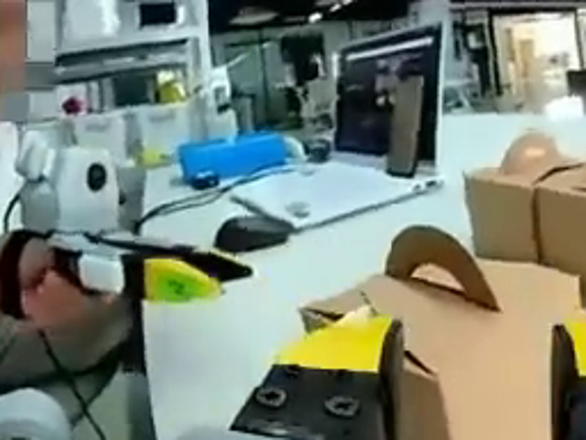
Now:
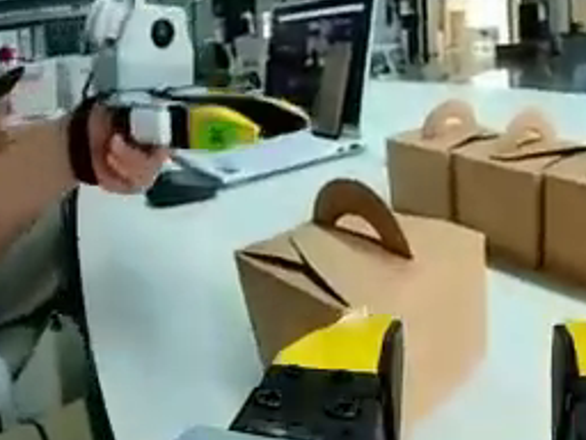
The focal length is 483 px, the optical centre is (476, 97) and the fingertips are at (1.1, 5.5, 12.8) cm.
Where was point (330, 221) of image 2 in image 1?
[405, 272]
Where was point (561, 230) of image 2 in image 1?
out of view
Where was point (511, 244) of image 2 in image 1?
out of view
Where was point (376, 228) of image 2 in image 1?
[457, 277]
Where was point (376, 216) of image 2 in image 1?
[457, 265]
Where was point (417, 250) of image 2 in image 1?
[504, 300]
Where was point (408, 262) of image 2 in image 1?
[494, 313]
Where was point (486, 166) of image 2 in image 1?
[572, 198]
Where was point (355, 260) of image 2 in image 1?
[435, 313]
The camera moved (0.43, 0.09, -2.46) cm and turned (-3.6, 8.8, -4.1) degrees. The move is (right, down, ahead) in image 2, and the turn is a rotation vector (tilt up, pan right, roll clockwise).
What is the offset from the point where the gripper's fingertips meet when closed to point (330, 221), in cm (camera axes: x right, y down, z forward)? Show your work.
Match in image 1: (405, 272)
Lens distortion: too large to triangulate
Estimated depth: about 25.0 cm
Right of the camera: about -8.0 cm
Down from the camera: about 6.8 cm
From the fingertips = (right, down, depth) - fingertips = (-8.0, 6.8, 25.0) - (1.1, 5.5, 12.8) = (-9.1, 1.3, 12.2) cm
Would the fingertips close on that exact spot? no
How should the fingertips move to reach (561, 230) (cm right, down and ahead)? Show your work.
Match in image 1: out of view, so can't triangulate
Estimated depth: about 34.6 cm
Right of the camera: about 6.4 cm
Down from the camera: about 9.9 cm
From the fingertips = (right, down, depth) - fingertips = (6.4, 9.9, 34.6) - (1.1, 5.5, 12.8) = (5.3, 4.4, 21.8) cm
Would the fingertips close on that exact spot? no
